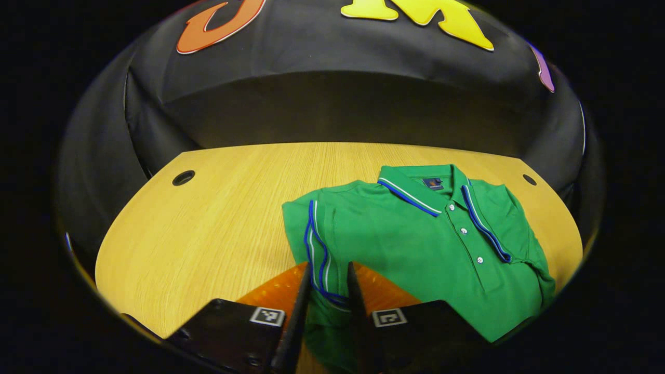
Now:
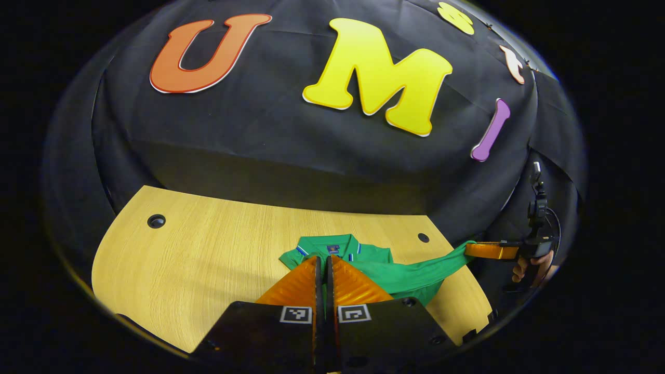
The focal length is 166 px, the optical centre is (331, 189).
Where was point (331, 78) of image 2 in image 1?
out of view
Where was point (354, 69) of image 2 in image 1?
out of view
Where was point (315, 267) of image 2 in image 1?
on the gripper
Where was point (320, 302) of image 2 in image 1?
on the gripper
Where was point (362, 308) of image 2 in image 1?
on the gripper
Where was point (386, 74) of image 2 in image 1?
out of view
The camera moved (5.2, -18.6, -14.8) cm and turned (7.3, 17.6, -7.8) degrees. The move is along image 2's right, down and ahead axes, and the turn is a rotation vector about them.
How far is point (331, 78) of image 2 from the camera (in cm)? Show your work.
Match in image 1: out of view, so can't triangulate
Depth: about 25.4 cm
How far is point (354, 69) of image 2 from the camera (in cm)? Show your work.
Match in image 1: out of view, so can't triangulate
Depth: about 24.7 cm
